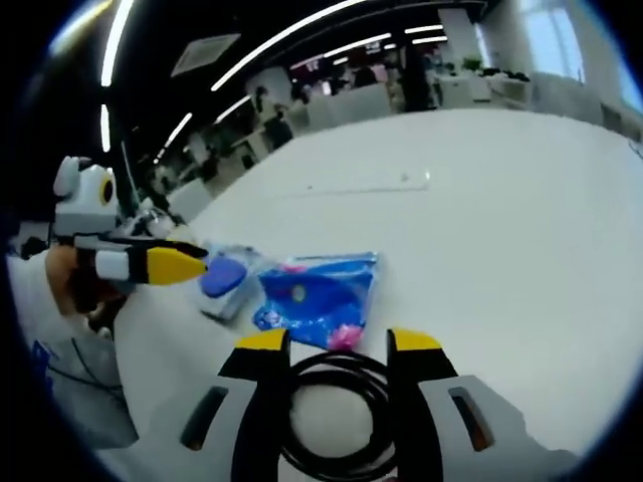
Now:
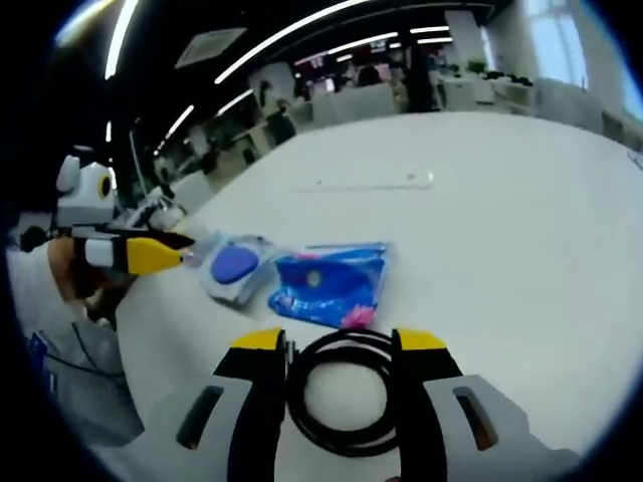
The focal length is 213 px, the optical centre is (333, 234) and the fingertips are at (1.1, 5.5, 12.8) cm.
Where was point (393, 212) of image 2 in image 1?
[386, 217]
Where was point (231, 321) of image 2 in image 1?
[219, 336]
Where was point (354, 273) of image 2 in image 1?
[340, 288]
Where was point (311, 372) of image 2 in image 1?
[296, 393]
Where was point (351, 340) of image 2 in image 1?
[335, 364]
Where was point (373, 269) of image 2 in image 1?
[360, 284]
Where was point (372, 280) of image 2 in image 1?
[359, 296]
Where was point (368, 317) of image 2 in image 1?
[354, 338]
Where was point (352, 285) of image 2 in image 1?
[337, 302]
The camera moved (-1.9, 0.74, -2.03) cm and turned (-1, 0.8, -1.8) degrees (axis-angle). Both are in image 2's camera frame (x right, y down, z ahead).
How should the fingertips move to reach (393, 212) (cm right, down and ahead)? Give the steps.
Match in image 1: (386, 217)
Lens distortion: small
With the camera's turn undone = (386, 217) rotated by (1, -0.8, 1.8) degrees = (383, 215)
Shift in x = 383 - 393 = -10 px
Pixels from centre = 383 - 333 = 50 px
Depth = (focal length * move right - pixels from centre * move ahead) / shift = (213 * (-1.9) - 50 * (-2.03)) / (-10) = (-404.7 - (-101.5)) / (-10) = -303.2 / (-10) = 30.3 cm
Right of the camera: about 8.8 cm
Down from the camera: about -3.3 cm
Offset = (right, down, depth) - fingertips = (8.8, -3.3, 30.3) - (1.1, 5.5, 12.8) = (7.7, -8.8, 17.5) cm
If I closed now, would that point be between the fingertips? no
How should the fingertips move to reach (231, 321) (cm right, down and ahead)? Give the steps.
Match in image 1: (219, 336)
Lens distortion: too large to triangulate
Estimated depth: about 23.8 cm
Right of the camera: about -13.3 cm
Down from the camera: about 11.4 cm
Offset = (right, down, depth) - fingertips = (-13.3, 11.4, 23.8) - (1.1, 5.5, 12.8) = (-14.4, 5.9, 11.0) cm
If I closed now, would that point be between the fingertips? no
